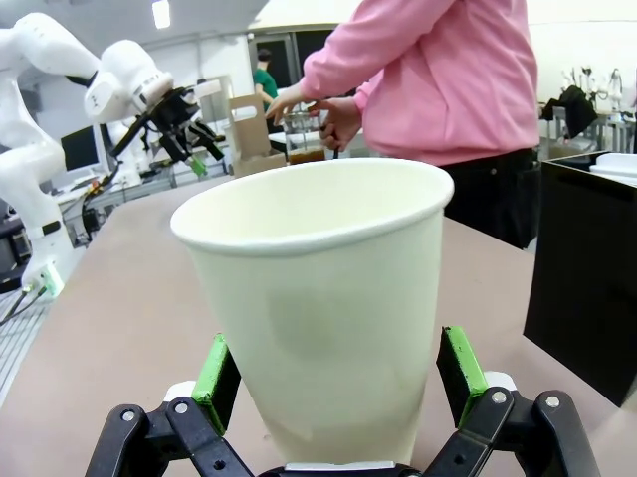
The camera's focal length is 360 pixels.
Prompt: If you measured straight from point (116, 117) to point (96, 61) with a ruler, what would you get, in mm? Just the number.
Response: 217

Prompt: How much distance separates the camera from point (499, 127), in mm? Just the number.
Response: 508

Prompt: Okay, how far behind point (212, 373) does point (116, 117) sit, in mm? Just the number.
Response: 532

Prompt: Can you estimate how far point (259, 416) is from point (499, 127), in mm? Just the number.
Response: 528

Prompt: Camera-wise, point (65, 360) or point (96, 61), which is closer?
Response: point (65, 360)

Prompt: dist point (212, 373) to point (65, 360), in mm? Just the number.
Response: 316

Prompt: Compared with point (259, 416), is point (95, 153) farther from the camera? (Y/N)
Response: Y

